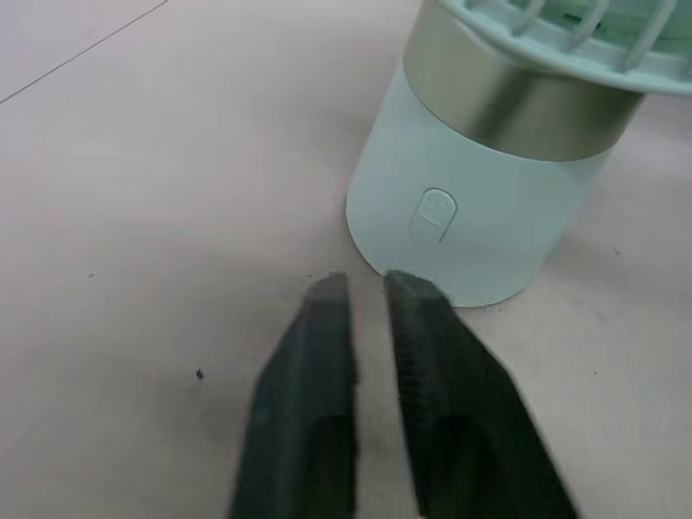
Seen from the camera, the base button at pixel (431,215) lies at a depth of 12.0 cm.
The spot at (545,293) has a depth from the camera of 14.7 cm.
The difference in camera distance, the spot at (205,421) minus the spot at (594,34), is 3.9 cm.
The spot at (587,141) sits 10.4 cm from the camera.
